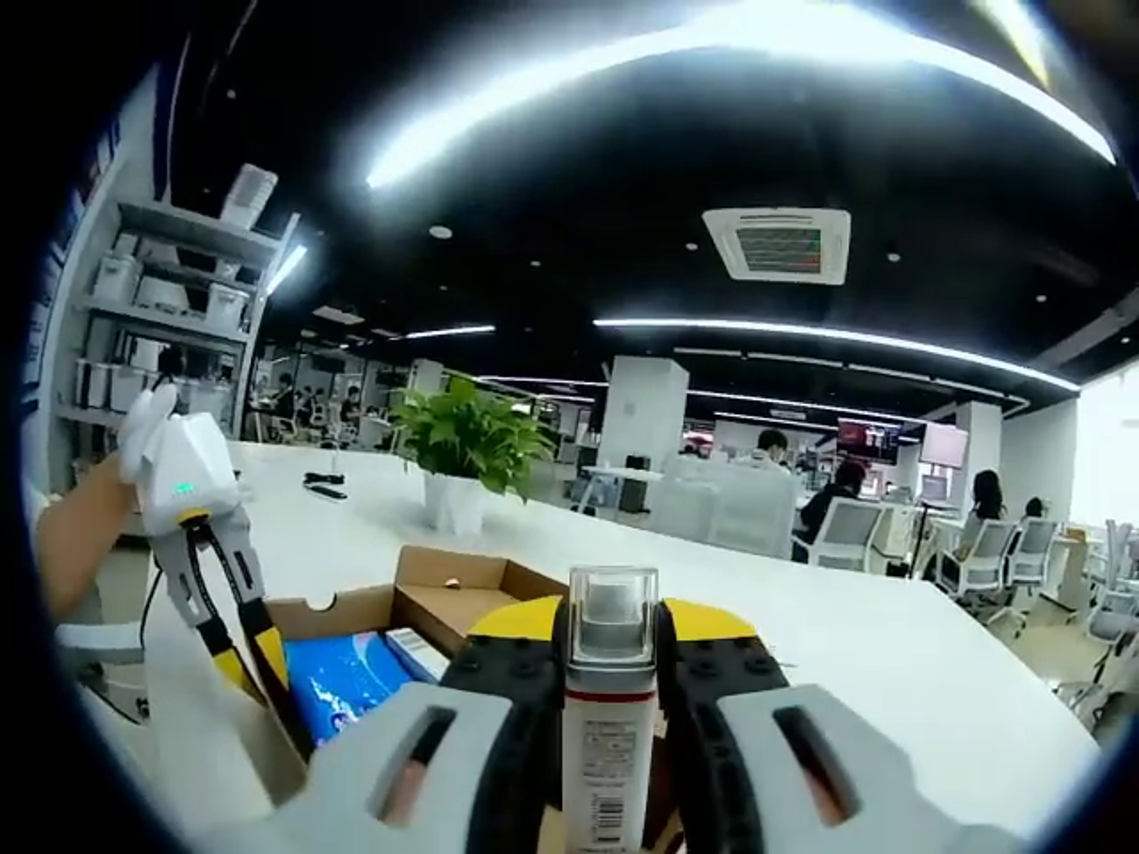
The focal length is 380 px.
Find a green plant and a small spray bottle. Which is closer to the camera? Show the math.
Green plant: pixel (465, 431), depth ~ 72.2 cm
Small spray bottle: pixel (611, 650), depth ~ 9.7 cm
Compare the depths: 9.7 < 72.2
Answer: small spray bottle
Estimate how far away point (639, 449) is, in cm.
499.1
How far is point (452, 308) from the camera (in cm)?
443.9
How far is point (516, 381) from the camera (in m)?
5.072
